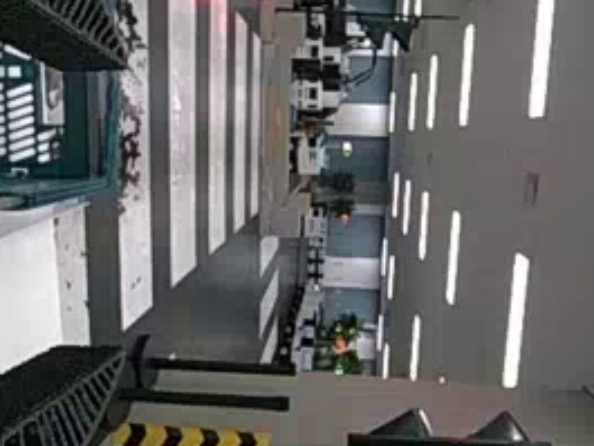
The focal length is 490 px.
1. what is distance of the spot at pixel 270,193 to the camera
689.2 centimetres.
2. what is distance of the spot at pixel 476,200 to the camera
549.7 centimetres.
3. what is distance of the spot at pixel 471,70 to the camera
588.6 centimetres.
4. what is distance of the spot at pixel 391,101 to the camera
1272.5 centimetres.
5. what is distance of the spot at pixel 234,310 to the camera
534.8 centimetres.
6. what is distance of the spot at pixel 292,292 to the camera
1206.3 centimetres.
